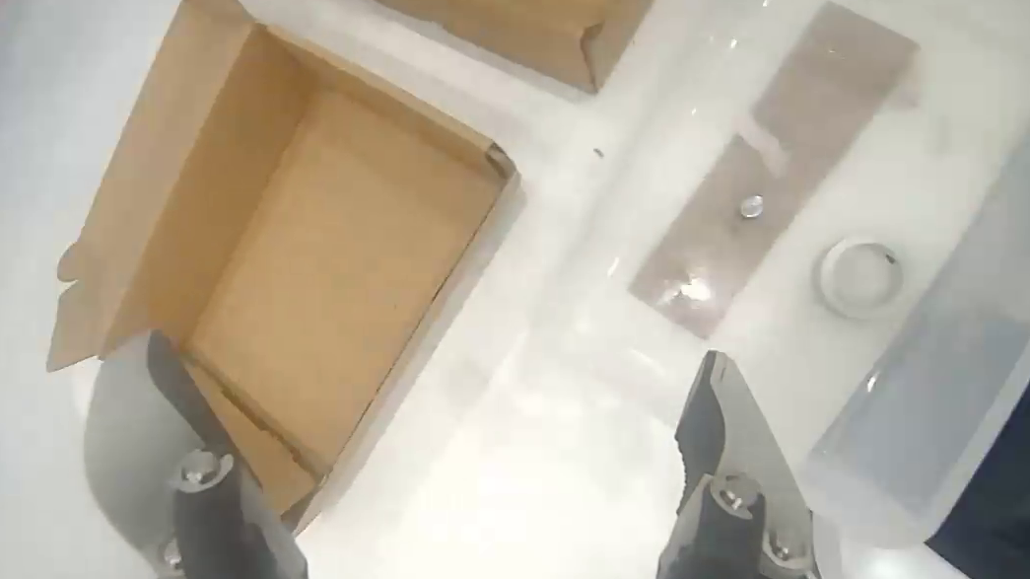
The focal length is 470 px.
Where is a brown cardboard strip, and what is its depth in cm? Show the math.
Location: (847, 63)
Edges: (670, 318), (874, 22)
Span in pixels = √((874 − 670)² + (318 − 22)²) = 359 px
Actual span ≈ 21.8 cm
Distance = focal length × actual span / span in pixels = 470 × 21.8 / 359 = 28.5 cm
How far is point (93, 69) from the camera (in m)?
1.613
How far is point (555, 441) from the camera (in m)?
0.333
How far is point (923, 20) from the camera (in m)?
0.257
